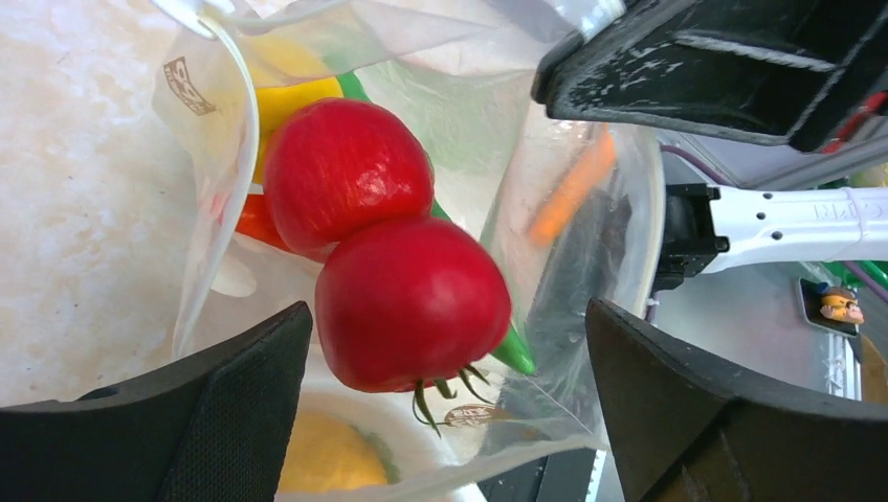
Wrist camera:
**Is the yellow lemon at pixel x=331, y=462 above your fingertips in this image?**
No.

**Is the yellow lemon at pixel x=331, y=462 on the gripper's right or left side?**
Left.

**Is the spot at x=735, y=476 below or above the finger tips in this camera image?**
Below.

